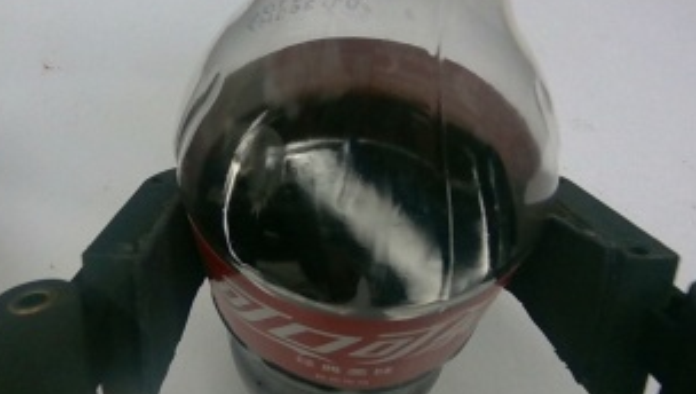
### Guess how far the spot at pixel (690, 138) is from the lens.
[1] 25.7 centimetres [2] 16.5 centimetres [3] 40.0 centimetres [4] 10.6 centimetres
[1]

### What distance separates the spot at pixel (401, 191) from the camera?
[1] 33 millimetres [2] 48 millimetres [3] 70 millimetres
[3]

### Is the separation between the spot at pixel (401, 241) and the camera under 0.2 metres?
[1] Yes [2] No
[1]

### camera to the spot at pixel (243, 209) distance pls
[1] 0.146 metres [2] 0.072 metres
[2]

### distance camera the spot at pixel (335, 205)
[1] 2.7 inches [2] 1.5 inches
[1]

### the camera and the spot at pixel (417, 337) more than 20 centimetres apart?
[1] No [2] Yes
[1]

